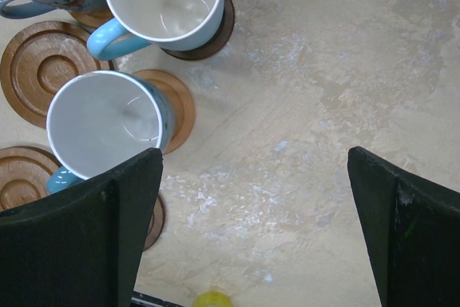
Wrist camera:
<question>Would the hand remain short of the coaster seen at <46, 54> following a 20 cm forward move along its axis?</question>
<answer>no</answer>
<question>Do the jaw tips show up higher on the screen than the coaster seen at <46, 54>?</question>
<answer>no</answer>
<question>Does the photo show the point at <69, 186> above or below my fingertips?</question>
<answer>below</answer>
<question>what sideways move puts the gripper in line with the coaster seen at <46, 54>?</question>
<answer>21.1 cm to the left</answer>
